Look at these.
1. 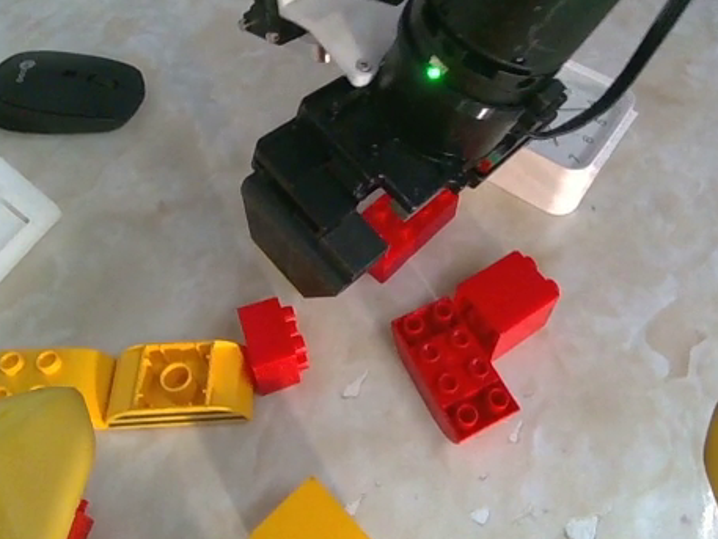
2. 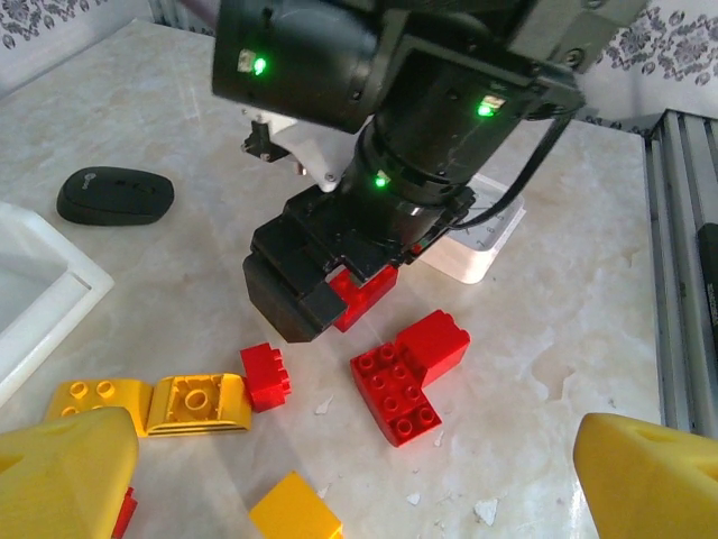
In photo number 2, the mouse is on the left.
